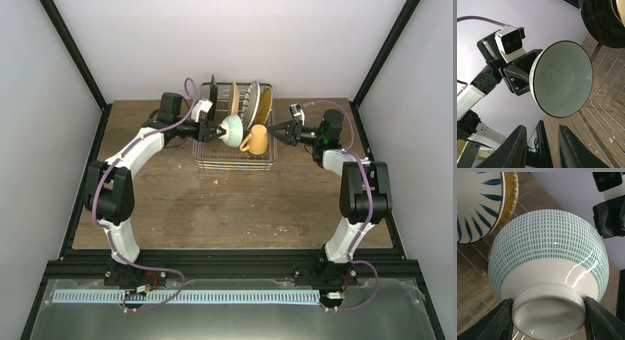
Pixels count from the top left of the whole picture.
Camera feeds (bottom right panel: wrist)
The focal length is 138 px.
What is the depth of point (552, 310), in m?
0.085
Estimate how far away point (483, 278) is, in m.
0.289
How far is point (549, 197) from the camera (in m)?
0.628
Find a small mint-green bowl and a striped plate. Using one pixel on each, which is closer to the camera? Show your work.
Small mint-green bowl: pixel (546, 256), depth ≈ 8.5 cm
Striped plate: pixel (475, 205), depth ≈ 23.3 cm
Comparison: 8.5 < 23.3
Answer: small mint-green bowl
